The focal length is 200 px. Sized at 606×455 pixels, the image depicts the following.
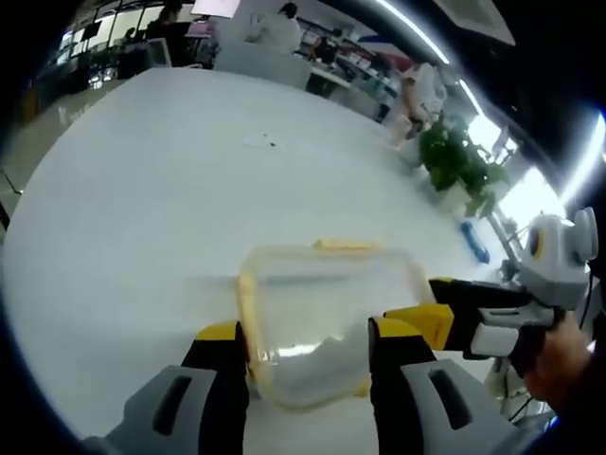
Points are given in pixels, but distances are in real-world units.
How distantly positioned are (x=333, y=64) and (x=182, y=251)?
14.702ft

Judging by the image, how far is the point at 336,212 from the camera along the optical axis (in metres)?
0.298

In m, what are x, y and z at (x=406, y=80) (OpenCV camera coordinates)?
(0.722, -1.086, 1.048)

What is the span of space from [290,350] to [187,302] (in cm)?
9.8

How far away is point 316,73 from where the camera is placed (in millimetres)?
2199

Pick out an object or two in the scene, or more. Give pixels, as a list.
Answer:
- clear container (326,318)

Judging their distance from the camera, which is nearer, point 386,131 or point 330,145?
point 330,145

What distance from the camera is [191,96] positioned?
36.0 centimetres

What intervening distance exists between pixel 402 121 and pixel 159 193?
0.877 metres

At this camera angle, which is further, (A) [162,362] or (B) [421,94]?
(B) [421,94]

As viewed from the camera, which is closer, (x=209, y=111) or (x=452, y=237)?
(x=209, y=111)

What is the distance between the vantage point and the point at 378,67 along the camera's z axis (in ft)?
11.098

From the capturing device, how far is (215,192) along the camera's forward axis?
22.4 centimetres

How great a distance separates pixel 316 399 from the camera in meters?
0.129

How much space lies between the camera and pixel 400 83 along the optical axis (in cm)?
111.5

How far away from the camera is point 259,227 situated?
0.223 metres

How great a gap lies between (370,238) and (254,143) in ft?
0.830

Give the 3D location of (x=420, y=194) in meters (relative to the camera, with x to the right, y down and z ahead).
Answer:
(0.348, -0.102, 0.548)
